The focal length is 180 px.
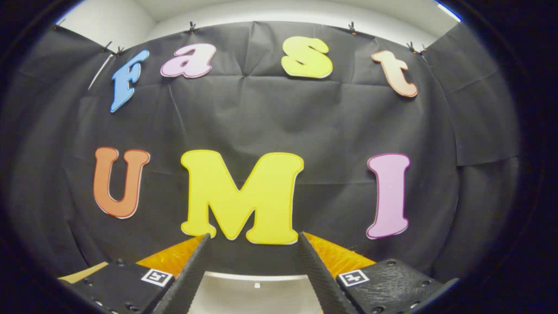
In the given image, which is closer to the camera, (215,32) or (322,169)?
(322,169)

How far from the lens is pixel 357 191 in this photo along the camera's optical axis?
1.522 ft

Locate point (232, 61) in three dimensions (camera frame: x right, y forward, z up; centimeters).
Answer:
(-15.9, 53.6, 40.1)

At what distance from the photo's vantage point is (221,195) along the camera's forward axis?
1.467 ft

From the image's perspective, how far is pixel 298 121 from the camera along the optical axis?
1.655ft

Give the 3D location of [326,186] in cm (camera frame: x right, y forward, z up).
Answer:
(13.5, 47.0, -9.4)

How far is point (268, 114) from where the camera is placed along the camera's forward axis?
1.652ft

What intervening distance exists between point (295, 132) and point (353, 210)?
310 millimetres

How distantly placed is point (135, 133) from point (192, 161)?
28.0 centimetres

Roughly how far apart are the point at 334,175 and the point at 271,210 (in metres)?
0.207

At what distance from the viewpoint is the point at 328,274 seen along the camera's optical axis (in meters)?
0.074

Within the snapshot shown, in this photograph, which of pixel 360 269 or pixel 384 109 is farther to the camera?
pixel 384 109

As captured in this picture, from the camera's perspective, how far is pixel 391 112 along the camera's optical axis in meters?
0.497

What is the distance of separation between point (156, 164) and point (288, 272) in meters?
0.567

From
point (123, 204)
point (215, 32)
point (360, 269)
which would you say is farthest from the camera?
point (215, 32)

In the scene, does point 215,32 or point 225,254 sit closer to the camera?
point 225,254

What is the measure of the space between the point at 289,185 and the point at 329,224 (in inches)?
6.90

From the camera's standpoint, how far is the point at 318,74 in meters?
0.532

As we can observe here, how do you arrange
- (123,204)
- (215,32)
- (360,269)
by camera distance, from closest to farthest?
(360,269) → (123,204) → (215,32)

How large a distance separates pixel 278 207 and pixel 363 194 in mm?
253

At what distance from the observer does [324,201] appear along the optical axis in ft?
1.520

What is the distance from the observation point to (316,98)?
0.520 m

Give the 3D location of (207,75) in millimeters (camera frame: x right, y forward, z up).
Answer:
(-243, 518, 333)
